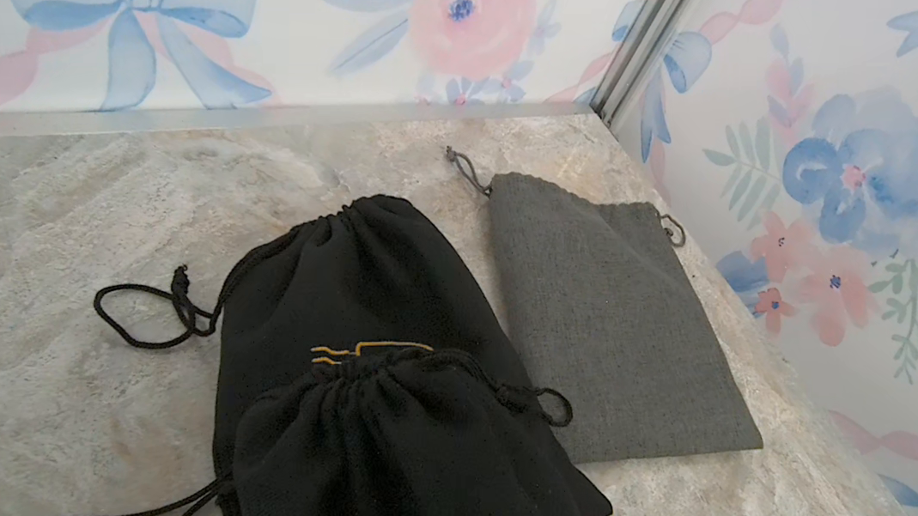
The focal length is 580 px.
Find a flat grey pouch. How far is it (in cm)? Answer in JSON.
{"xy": [614, 332], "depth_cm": 45.1}
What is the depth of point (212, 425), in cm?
31.3
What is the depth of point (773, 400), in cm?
52.0
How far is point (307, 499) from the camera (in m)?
0.229
